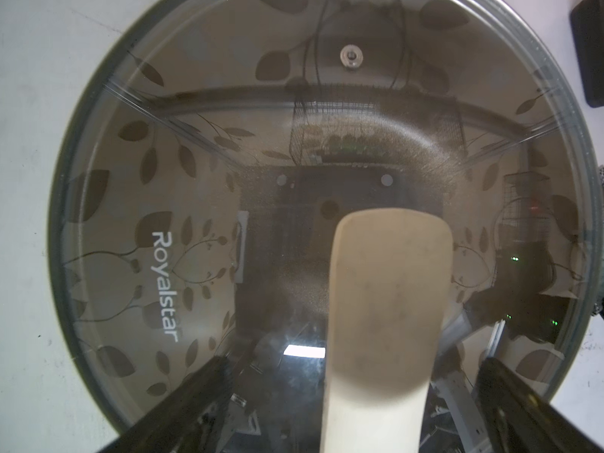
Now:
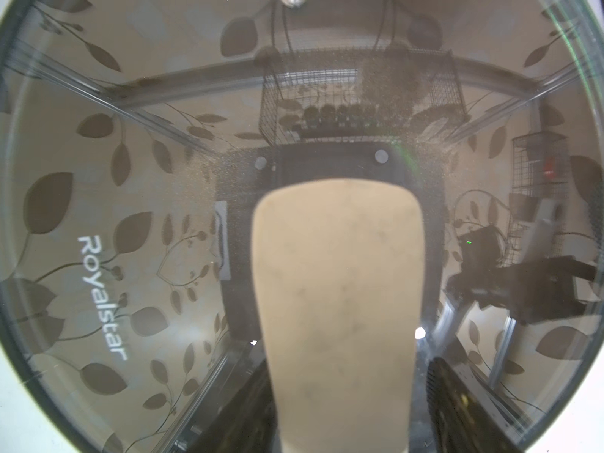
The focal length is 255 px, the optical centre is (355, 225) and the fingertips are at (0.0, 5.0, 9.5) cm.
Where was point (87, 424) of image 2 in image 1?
[119, 401]
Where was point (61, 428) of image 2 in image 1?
[99, 404]
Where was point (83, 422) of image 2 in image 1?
[117, 399]
